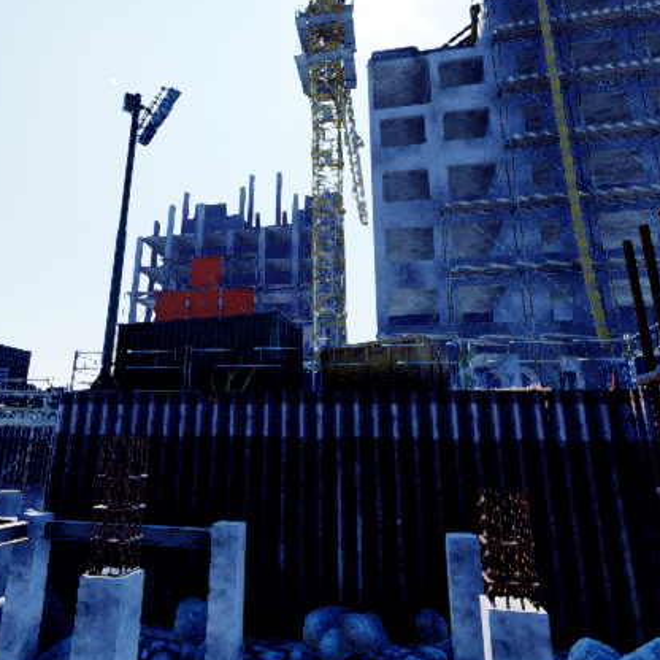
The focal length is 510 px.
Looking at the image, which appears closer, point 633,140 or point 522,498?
point 522,498

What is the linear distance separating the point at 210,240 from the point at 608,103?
43.8 metres

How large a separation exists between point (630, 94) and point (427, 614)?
32.6 metres

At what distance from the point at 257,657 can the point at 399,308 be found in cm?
2733

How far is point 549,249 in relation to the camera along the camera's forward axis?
37.2 metres

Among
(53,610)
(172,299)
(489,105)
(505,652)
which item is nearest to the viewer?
(505,652)

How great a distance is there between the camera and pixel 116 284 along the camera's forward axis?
16.6 m

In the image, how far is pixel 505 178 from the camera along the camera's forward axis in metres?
31.7

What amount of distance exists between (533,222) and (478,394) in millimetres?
20504

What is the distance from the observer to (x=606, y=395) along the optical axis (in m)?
13.4

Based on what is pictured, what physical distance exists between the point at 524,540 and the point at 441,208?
26.5 m

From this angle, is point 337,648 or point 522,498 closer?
point 522,498

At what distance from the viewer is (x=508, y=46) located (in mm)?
33652

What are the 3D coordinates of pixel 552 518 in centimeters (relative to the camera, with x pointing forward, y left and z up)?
(1290, -518, -437)

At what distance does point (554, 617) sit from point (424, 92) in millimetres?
35205

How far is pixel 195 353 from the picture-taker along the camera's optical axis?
646 inches

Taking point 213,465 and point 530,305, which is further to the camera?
point 530,305

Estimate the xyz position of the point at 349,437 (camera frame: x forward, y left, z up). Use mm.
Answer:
(14000, -470, -2824)

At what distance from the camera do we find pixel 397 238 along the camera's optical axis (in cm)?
3467

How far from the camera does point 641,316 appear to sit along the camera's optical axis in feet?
6.86

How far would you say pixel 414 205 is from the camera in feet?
105

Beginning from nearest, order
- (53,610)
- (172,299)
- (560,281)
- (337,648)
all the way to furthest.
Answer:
(337,648) < (53,610) < (560,281) < (172,299)

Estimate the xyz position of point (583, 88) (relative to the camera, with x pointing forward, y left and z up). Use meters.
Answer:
(32.33, -15.60, 15.18)
